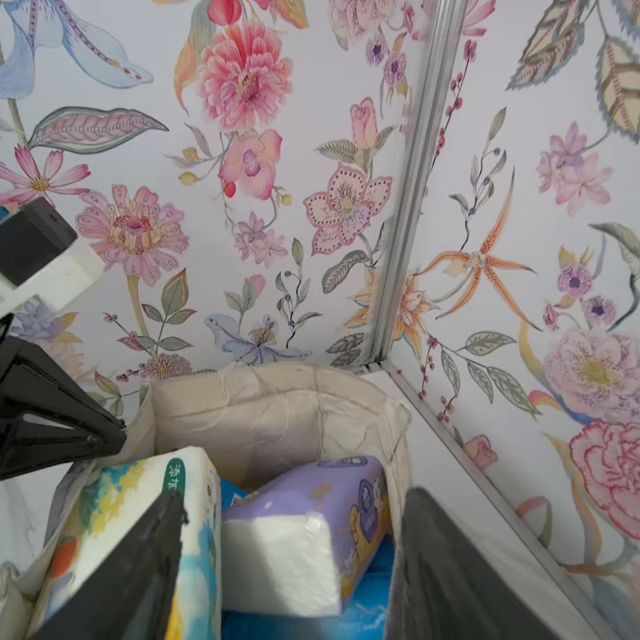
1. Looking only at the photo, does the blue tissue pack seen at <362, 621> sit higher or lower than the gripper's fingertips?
lower
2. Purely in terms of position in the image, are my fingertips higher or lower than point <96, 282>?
lower
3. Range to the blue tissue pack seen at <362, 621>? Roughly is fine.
21 cm
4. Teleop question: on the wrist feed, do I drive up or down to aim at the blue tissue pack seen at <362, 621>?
down
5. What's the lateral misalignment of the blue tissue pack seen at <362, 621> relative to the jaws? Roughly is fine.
right by 4 cm
